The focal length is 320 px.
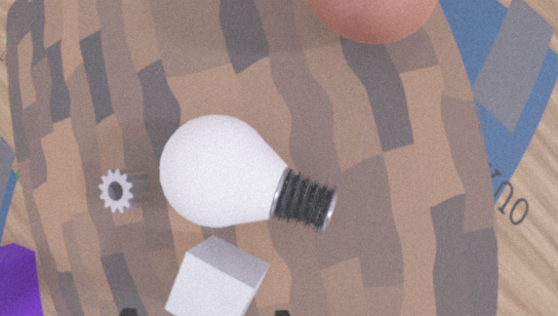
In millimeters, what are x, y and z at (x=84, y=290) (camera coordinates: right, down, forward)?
(-151, 105, 203)

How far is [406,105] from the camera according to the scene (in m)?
0.162

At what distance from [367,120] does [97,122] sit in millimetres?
175

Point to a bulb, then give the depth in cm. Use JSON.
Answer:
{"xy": [237, 178], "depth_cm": 12.9}

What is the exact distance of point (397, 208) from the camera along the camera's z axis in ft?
0.537

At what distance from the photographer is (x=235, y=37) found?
7.01 inches

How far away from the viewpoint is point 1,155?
22.1cm

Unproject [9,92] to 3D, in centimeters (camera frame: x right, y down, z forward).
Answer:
(-24.5, -6.8, 21.7)

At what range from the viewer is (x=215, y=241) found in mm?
173

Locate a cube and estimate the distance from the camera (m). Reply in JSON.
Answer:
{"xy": [215, 286], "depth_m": 0.142}

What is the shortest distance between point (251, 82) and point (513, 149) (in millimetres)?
156

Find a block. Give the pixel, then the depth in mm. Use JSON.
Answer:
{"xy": [8, 302], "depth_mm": 177}

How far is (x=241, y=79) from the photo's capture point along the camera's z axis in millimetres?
178

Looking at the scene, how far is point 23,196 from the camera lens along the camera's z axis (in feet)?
0.704

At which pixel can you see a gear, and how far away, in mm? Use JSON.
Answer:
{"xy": [130, 186], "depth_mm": 168}

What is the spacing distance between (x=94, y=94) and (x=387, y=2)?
19.3 centimetres

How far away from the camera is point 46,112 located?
20.6 cm
